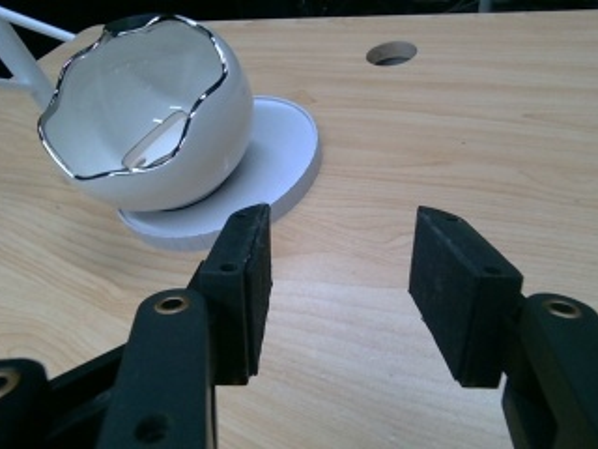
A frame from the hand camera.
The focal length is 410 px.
> What is the Euclidean distance between the spot at pixel (99, 266) and the spot at pixel (520, 42)?
(1) 0.811 meters
(2) 0.198 meters
(3) 0.401 meters
(4) 1.642 meters
3
> closer one? the spot at pixel (99, 266) / the spot at pixel (520, 42)
(1) the spot at pixel (99, 266)
(2) the spot at pixel (520, 42)
1
> Depth check: which is nearer the camera, the spot at pixel (387, 363) or the spot at pixel (256, 154)?
(1) the spot at pixel (387, 363)
(2) the spot at pixel (256, 154)
1
> Which lies at the greater depth: the spot at pixel (311, 251) or the spot at pixel (128, 101)?
(1) the spot at pixel (128, 101)
(2) the spot at pixel (311, 251)
1
> How far off is the spot at pixel (387, 363) from the spot at pixel (256, 154)?
(1) 0.183 meters
(2) 0.370 meters
(3) 0.091 meters
(4) 0.045 meters
1
